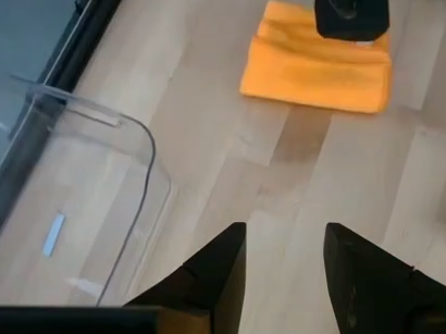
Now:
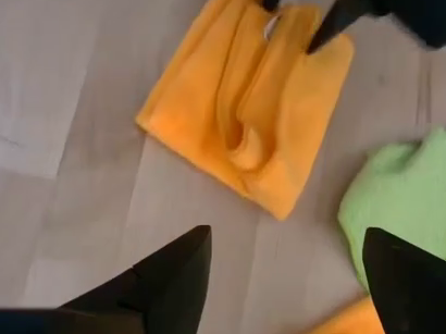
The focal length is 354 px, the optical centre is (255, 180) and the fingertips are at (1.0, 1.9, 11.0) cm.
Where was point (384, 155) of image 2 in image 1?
out of view
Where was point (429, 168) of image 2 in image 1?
out of view
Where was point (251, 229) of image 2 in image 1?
[385, 217]
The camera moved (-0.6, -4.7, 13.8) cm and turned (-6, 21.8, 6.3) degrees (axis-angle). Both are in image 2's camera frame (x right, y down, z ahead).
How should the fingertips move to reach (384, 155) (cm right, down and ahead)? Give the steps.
In image 1: out of view, so can't triangulate
Depth by eye ≈ 28.4 cm
Right of the camera = (x − centre x) × depth / focal length = (384 − 255) × 28.4 / 354 = 10.3 cm
Down from the camera = (y − centre y) × depth / focal length = (155 − 180) × 28.4 / 354 = -2.0 cm
From the fingertips = (right, down, depth) − fingertips = (10.3, -2.0, 28.4) − (1.0, 1.9, 11.0) = (9.3, -3.9, 17.4) cm
Would the fingertips close on that exact spot? no
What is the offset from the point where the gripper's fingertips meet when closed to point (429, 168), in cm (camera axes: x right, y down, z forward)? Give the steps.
In image 1: out of view, so can't triangulate
Depth by eye ≈ 28.3 cm
Right of the camera = (x − centre x) × depth / focal length = (429 − 255) × 28.3 / 354 = 13.9 cm
Down from the camera = (y − centre y) × depth / focal length = (168 − 180) × 28.3 / 354 = -1.0 cm
From the fingertips = (right, down, depth) − fingertips = (13.9, -1.0, 28.3) − (1.0, 1.9, 11.0) = (12.9, -2.9, 17.3) cm
Would the fingertips close on that exact spot? no
